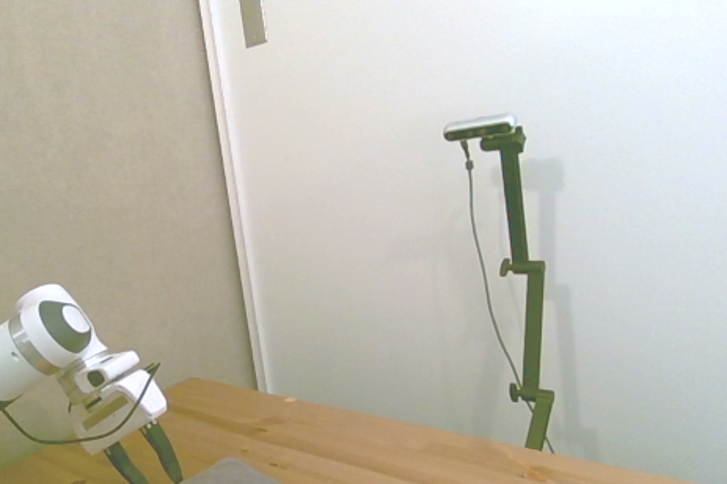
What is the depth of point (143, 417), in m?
0.875
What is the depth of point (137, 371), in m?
0.890
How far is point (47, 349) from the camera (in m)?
0.808
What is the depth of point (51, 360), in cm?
81.7
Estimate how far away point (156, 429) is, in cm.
90.2
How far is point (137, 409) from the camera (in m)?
0.877
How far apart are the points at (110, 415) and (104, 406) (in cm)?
1.8
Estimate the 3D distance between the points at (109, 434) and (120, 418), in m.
0.047
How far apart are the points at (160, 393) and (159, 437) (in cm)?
6.8
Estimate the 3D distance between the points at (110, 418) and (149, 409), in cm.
9.2
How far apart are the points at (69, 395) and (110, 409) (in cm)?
6.2
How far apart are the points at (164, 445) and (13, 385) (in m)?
0.224
